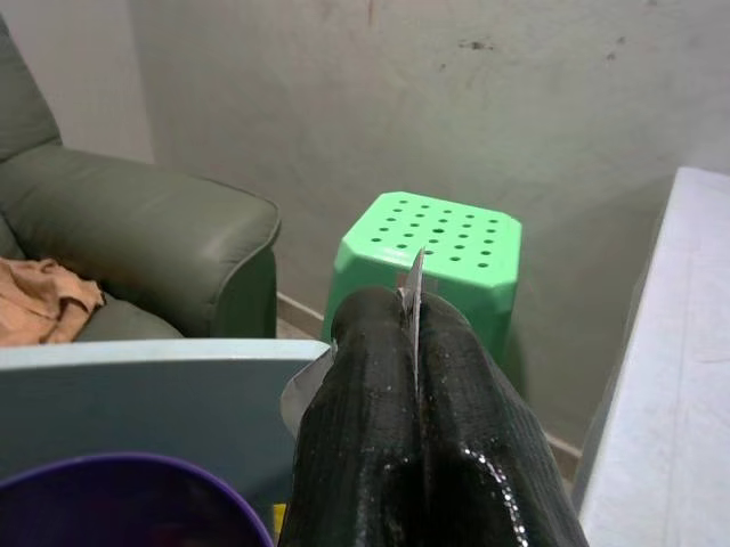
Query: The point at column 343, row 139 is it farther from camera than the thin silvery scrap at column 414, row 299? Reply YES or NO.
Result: YES.
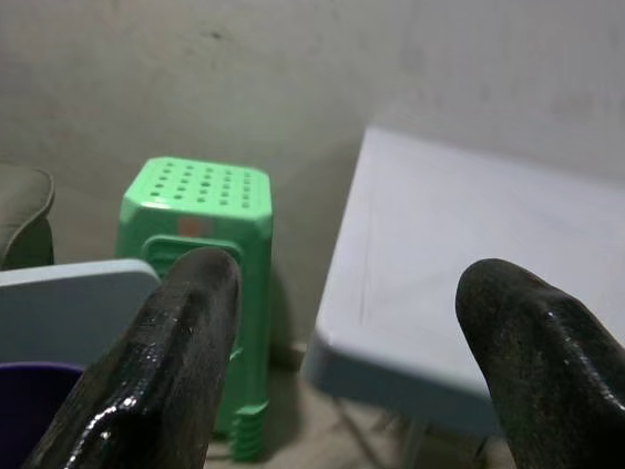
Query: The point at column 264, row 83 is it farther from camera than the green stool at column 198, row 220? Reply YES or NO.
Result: YES.
